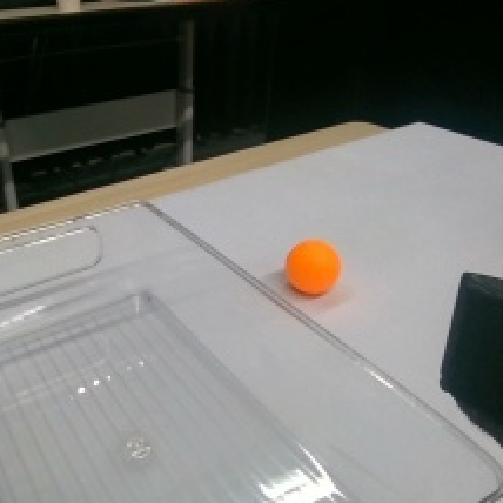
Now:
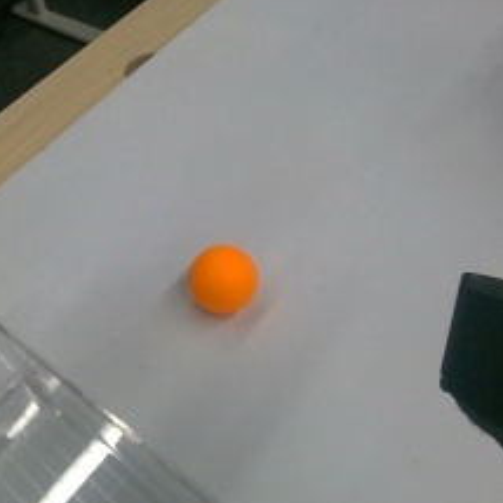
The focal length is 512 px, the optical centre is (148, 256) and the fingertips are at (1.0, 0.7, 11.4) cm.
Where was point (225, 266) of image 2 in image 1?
[315, 253]
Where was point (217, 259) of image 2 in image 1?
[309, 247]
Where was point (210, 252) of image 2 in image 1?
[305, 243]
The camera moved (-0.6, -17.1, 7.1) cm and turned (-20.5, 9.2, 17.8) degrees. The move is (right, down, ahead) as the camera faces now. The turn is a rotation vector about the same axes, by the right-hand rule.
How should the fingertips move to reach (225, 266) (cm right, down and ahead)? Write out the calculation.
Same point in image 1: (315, 253)
Lens distortion: small
Corrected for the turn = (315, 253) rotated by (20.5, -9.2, -17.8) degrees = (200, 25)
Parallax in y = 25 - 266 = -241 px
Pixels from centre = 25 - 256 = -231 px
Depth = (focal length * move down - pixels from centre * move ahead) / parallax = (512 * (-17.1) - (-231) * 7.1) / (-241) = (-8755.2 - (-1640.1)) / (-241) = -7115.1 / (-241) = 29.5 cm
Right of the camera = (x - centre x) * depth / focal length = (225 - 148) * 29.5 / 512 = 4.4 cm
Down from the camera = (y - centre y) * depth / focal length = (266 - 256) * 29.5 / 512 = 0.6 cm
From the fingertips = (right, down, depth) - fingertips = (4.4, 0.6, 29.5) - (1.0, 0.7, 11.4) = (3.4, -0.1, 18.1) cm
Between the fingers? no
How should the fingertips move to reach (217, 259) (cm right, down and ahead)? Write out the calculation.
Same point in image 1: (309, 247)
Lens distortion: small
Corrected for the turn = (309, 247) rotated by (20.5, -9.2, -17.8) degrees = (192, 20)
Parallax in y = 20 - 259 = -239 px
Pixels from centre = 20 - 256 = -236 px
Depth = (focal length * move down - pixels from centre * move ahead) / parallax = (512 * (-17.1) - (-236) * 7.1) / (-239) = (-8755.2 - (-1675.6)) / (-239) = -7079.6 / (-239) = 29.6 cm
Right of the camera = (x - centre x) * depth / focal length = (217 - 148) * 29.6 / 512 = 4.0 cm
Down from the camera = (y - centre y) * depth / focal length = (259 - 256) * 29.6 / 512 = 0.2 cm
From the fingertips = (right, down, depth) - fingertips = (4.0, 0.2, 29.6) - (1.0, 0.7, 11.4) = (3.0, -0.5, 18.2) cm
Between the fingers? no
